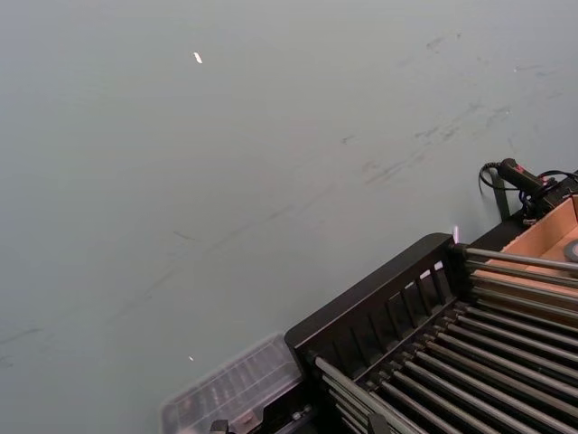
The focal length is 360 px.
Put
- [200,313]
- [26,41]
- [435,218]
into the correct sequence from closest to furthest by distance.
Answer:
[26,41] → [200,313] → [435,218]

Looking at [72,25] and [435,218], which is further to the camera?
[435,218]

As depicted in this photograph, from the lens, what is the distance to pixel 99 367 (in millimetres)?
385

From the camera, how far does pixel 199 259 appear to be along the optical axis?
40.2 centimetres

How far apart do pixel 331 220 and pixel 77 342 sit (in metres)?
0.32

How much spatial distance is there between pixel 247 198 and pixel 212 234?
5.6cm

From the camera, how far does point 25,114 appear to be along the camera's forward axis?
327 millimetres

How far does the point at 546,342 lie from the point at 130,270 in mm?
396

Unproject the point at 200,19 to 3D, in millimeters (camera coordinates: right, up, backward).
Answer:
(-92, 200, -359)

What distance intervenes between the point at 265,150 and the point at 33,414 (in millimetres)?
372

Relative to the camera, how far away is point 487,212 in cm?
56.4

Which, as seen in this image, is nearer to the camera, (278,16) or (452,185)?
(278,16)

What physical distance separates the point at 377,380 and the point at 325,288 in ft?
0.46

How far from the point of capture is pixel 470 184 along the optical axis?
0.54 meters

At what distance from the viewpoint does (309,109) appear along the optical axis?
16.52 inches

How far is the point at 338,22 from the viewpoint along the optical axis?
412mm

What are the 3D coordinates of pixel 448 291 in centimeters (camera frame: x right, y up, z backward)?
(17.7, -8.4, -40.5)

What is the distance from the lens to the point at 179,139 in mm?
375

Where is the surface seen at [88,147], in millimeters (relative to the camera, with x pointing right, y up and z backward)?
(-200, 68, -348)

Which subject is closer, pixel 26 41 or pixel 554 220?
pixel 26 41

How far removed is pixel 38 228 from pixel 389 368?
1.222ft

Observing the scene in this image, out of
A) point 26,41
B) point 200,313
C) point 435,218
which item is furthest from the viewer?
point 435,218

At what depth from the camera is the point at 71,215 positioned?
1.155ft
